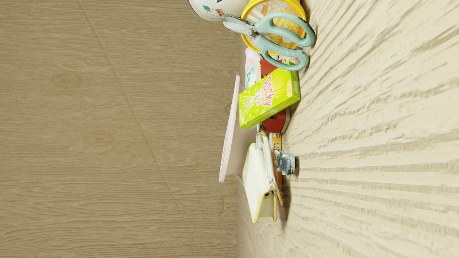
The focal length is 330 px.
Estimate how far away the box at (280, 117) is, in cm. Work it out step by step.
Opposite edges: (266, 60), (267, 133)
True size ≈ 17.1 cm
Size in pixels = √((267 − 266)² + (133 − 60)²) = 73 px
Distance from the camera = focal length × true size ÷ size in pixels = 330 × 17.1 ÷ 73 = 77.3 cm
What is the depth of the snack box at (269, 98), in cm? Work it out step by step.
Opposite edges: (239, 112), (298, 78)
True size ≈ 14.2 cm
Size in pixels = √((298 − 239)² + (112 − 78)²) = 68 px
Distance from the camera = focal length × true size ÷ size in pixels = 330 × 14.2 ÷ 68 = 68.9 cm
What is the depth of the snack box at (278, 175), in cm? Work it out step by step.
Opposite edges: (276, 133), (278, 187)
True size ≈ 13.8 cm
Size in pixels = √((278 − 276)² + (187 − 133)²) = 54 px
Distance from the camera = focal length × true size ÷ size in pixels = 330 × 13.8 ÷ 54 = 84.3 cm
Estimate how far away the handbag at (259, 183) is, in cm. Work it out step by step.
Opposite edges: (256, 133), (276, 221)
True size ≈ 20.0 cm
Size in pixels = √((276 − 256)² + (221 − 133)²) = 90 px
Distance from the camera = focal length × true size ÷ size in pixels = 330 × 20.0 ÷ 90 = 73.3 cm
